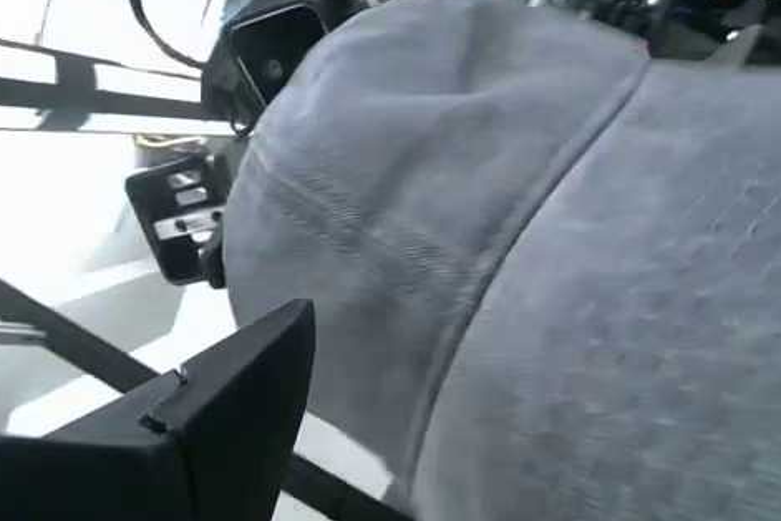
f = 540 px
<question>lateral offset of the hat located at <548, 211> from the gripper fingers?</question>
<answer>1.4 cm right</answer>
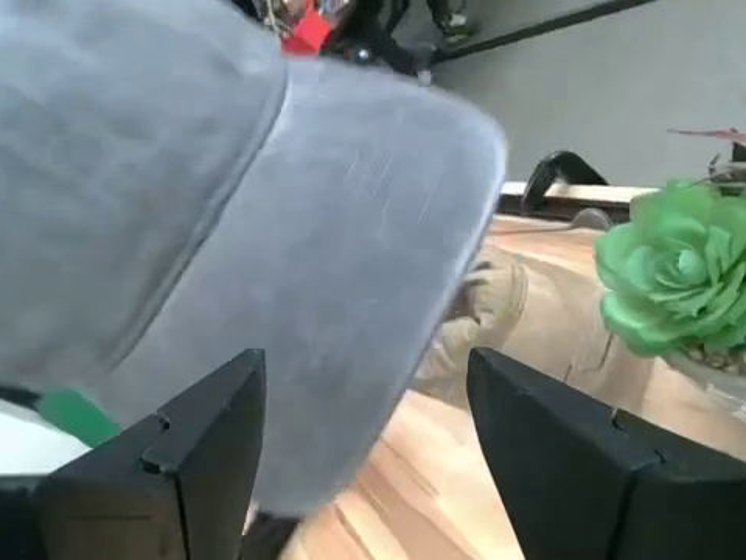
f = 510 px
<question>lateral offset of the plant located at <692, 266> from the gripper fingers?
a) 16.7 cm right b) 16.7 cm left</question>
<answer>a</answer>
